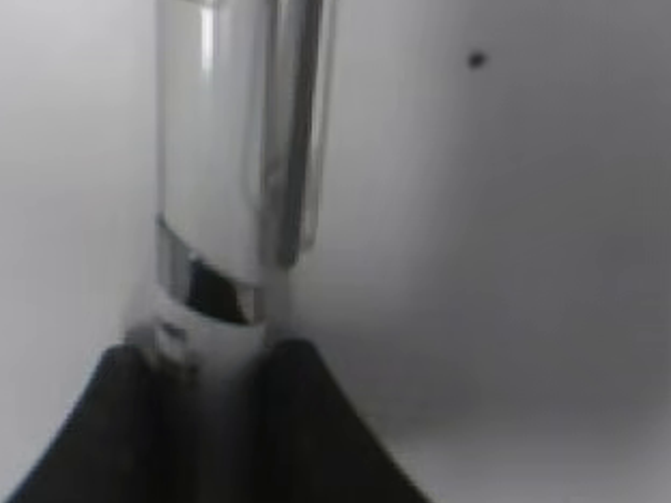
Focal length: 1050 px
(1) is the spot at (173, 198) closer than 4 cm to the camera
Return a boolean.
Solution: false
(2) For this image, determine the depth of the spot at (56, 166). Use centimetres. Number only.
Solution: 10.8
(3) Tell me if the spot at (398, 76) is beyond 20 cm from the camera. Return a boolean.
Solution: false
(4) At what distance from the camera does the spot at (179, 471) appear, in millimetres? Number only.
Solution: 114
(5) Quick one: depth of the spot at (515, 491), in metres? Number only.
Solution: 0.129
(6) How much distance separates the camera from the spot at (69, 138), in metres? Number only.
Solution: 0.107
